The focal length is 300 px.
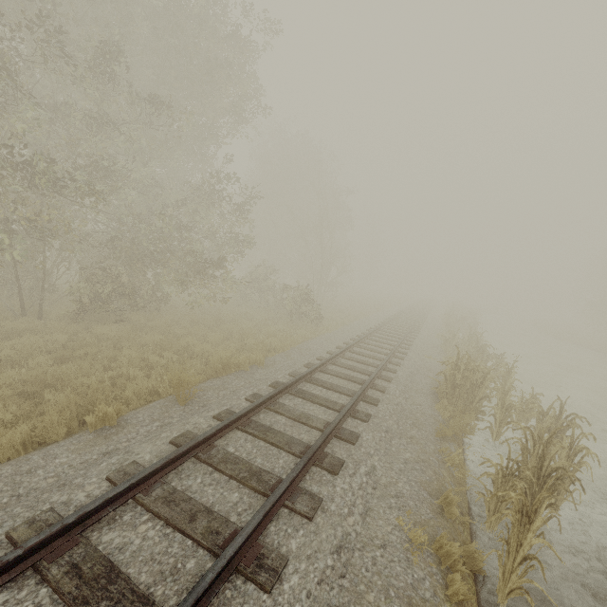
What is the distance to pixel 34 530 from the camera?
3.08m

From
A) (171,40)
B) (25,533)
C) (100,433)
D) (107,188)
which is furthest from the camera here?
(171,40)

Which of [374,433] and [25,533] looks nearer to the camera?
[25,533]

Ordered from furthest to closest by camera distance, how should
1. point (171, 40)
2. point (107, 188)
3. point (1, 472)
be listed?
point (171, 40), point (107, 188), point (1, 472)

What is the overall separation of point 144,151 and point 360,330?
1334 centimetres

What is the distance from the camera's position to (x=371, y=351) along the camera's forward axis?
40.7 ft

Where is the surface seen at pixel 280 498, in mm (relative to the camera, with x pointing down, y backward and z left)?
(2546, -3965, 304)

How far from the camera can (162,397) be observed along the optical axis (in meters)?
7.11

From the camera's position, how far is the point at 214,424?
5535 mm

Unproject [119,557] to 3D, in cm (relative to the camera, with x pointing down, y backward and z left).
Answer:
(252, -301, 182)

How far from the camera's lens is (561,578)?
4523 mm

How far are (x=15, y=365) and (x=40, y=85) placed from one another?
10.5 meters

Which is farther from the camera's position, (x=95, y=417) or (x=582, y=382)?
(x=582, y=382)

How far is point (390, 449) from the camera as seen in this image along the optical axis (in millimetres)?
5953

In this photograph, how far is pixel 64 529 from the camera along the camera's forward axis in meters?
3.01

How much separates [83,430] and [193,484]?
2785mm

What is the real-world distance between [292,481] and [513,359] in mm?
21282

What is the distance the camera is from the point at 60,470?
412 centimetres

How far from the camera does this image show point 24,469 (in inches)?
159

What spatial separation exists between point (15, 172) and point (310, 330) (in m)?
11.9

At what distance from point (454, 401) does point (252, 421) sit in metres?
6.30

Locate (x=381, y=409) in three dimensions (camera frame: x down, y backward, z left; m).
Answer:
(2.54, -7.29, -1.88)

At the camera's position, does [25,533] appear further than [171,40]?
No
